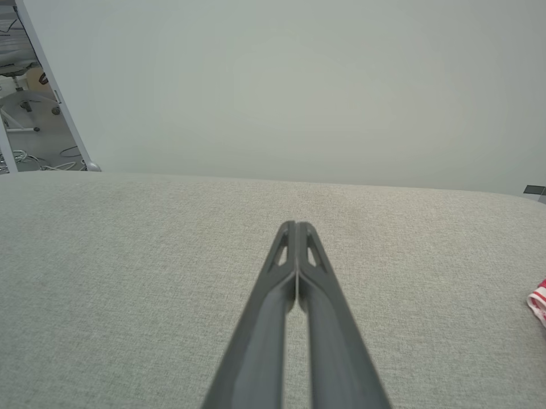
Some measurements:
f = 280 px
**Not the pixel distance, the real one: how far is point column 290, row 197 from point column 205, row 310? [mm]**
212 millimetres.

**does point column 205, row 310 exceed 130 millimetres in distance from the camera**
Yes.

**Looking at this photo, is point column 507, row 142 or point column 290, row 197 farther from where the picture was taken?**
Point column 507, row 142.

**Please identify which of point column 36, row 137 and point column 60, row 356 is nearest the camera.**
Point column 60, row 356.

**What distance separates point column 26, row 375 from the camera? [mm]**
219 millimetres.

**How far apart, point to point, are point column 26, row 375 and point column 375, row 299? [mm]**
297 millimetres.

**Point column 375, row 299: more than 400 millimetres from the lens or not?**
No.

